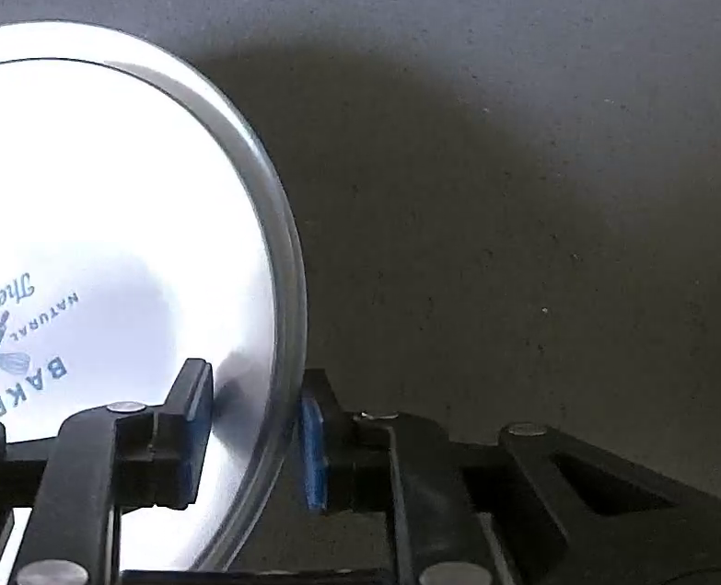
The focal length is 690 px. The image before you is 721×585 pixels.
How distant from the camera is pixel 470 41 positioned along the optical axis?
0.236 metres

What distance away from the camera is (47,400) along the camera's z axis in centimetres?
16.8

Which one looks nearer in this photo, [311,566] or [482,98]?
[311,566]

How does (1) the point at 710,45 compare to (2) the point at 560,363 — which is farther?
(1) the point at 710,45

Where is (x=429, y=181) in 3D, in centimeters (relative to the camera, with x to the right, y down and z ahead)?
(2.3, -3.6, 22.0)

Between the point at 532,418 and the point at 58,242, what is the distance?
0.480 ft

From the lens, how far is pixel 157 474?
0.092 metres

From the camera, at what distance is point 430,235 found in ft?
0.704

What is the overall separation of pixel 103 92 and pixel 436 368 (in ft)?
0.400

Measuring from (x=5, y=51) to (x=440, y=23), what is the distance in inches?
6.03

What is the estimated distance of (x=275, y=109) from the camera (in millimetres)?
229

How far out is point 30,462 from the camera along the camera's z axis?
8.3 centimetres

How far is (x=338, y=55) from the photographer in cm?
23.5

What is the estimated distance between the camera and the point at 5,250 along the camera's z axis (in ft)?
0.588

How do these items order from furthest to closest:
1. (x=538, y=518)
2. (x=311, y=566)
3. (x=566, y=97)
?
(x=566, y=97) > (x=311, y=566) > (x=538, y=518)

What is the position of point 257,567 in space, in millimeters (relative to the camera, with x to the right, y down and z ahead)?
(-27, 79, 183)

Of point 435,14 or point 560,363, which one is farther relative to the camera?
point 435,14

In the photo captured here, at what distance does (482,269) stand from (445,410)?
0.148 ft

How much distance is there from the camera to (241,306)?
0.149 m

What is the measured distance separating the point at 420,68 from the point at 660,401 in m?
0.139

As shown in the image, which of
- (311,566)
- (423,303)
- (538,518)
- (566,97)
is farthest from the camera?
(566,97)

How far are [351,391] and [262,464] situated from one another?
0.075 meters

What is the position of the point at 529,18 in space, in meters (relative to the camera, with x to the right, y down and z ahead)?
(0.067, -0.101, 0.240)
